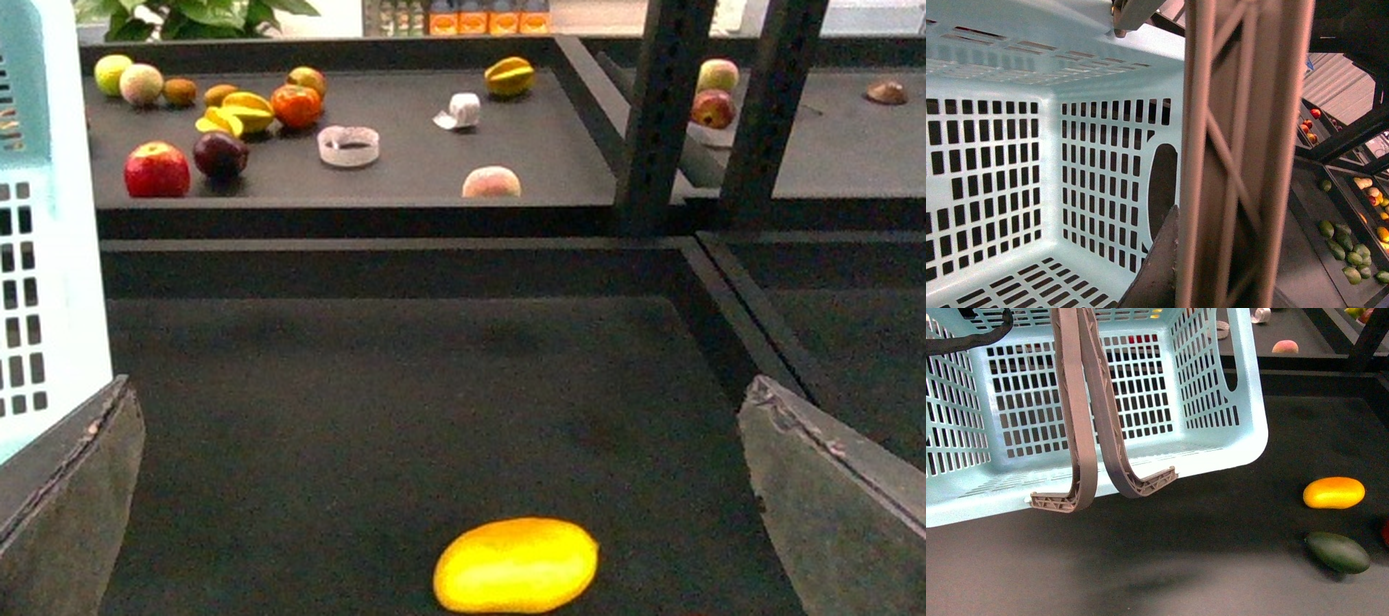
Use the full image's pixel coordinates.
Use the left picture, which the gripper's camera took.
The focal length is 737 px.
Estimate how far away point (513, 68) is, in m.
1.41
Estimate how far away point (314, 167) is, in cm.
116.5
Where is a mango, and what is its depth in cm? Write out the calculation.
Pixel: (516, 567)
Endpoints: (436, 565), (598, 565)
Apparent span = 598 - 436 = 162 px
Physical span ~ 11.8 cm
Depth = focal length * physical span / apparent span = 737 * 11.8 / 162 = 53.7 cm
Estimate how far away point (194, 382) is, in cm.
75.3
